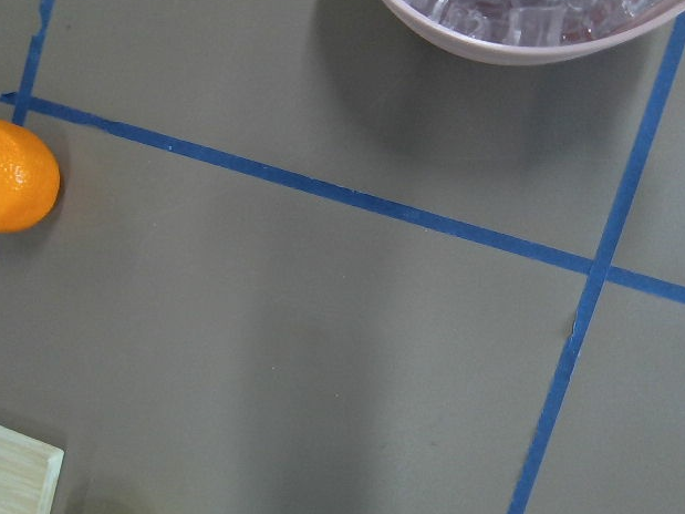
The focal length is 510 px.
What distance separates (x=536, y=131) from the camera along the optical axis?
31.6 centimetres

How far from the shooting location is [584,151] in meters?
0.313

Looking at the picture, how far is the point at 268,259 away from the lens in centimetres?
34.1

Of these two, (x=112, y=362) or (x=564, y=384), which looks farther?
(x=112, y=362)

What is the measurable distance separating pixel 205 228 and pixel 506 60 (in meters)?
0.212

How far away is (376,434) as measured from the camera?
1.111 ft

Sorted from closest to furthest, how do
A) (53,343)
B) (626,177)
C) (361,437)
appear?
(626,177), (361,437), (53,343)

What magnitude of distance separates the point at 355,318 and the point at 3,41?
31.2 centimetres

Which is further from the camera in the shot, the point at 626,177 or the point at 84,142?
the point at 84,142

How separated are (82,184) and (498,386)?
31.1 cm

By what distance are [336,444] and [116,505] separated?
0.166 m

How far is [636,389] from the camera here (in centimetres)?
31.7

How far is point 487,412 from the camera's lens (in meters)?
0.329

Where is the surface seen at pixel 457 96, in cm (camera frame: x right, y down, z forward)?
(7.2, -10.0, 32.1)

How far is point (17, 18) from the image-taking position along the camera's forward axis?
0.354 m

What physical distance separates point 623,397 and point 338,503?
19.7 centimetres

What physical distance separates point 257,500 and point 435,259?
0.669 feet

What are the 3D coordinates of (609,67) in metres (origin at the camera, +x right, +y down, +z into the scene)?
(0.162, -0.115, 0.309)

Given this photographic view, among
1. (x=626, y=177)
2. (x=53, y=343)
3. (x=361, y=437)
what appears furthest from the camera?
(x=53, y=343)

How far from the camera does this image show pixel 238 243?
34.3 cm

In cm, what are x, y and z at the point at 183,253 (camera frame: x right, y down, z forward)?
(-10.8, -0.3, 34.8)

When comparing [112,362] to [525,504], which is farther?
[112,362]

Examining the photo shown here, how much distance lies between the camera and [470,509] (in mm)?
334
